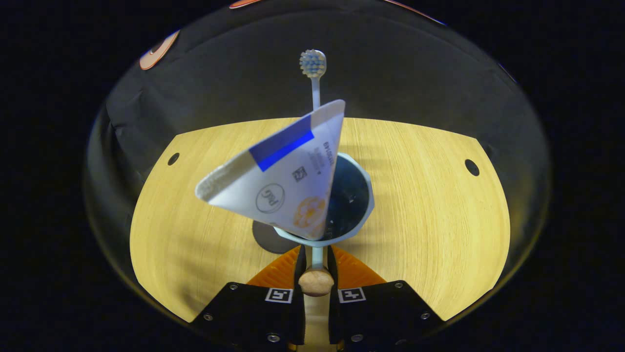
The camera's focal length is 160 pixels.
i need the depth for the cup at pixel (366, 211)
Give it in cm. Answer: 9.9cm
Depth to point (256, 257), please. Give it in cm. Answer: 17.0cm
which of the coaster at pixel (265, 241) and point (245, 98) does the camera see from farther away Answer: Point (245, 98)
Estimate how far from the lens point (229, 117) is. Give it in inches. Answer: 13.8in
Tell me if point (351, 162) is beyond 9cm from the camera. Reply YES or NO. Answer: YES
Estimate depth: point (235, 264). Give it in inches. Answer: 6.5in
